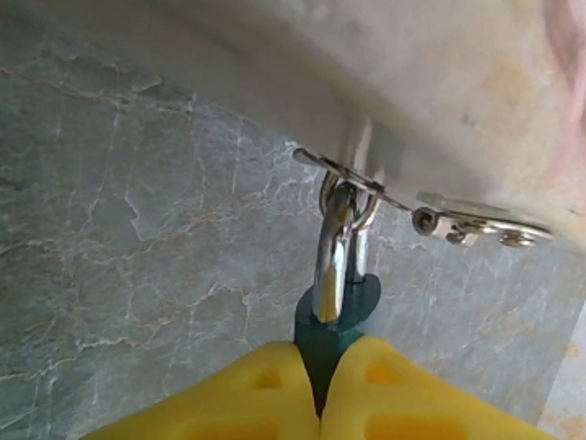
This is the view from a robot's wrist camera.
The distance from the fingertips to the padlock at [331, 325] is 10 mm.
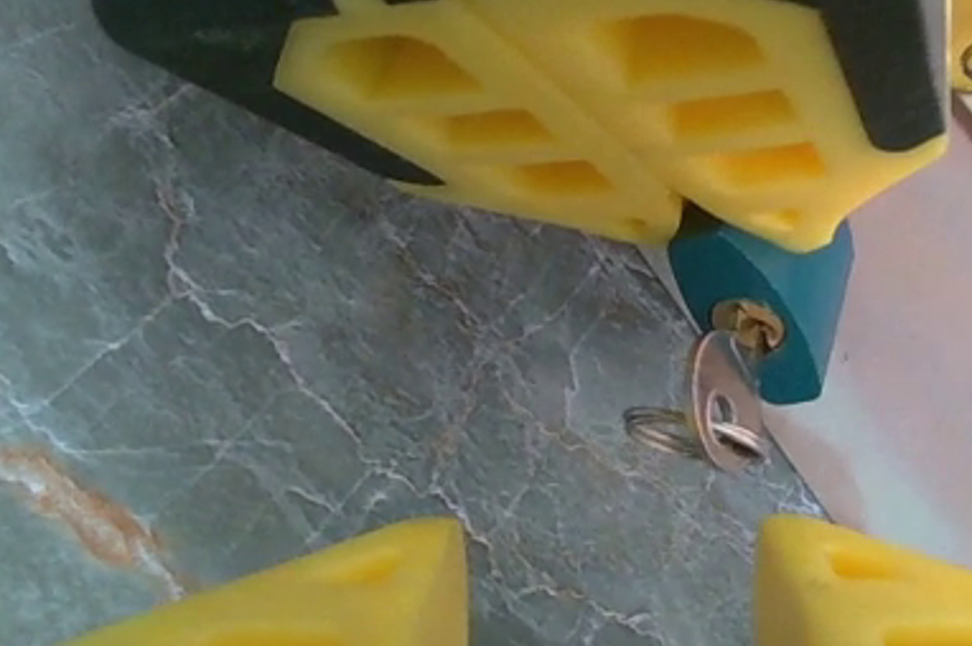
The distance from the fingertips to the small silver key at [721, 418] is 19 mm.
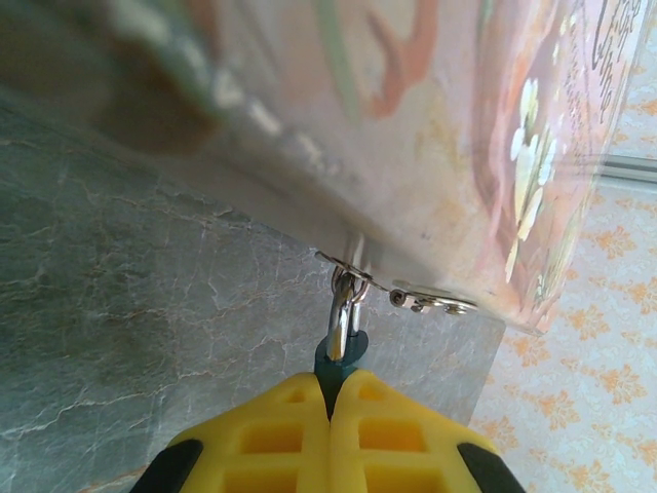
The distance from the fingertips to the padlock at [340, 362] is 10 mm.
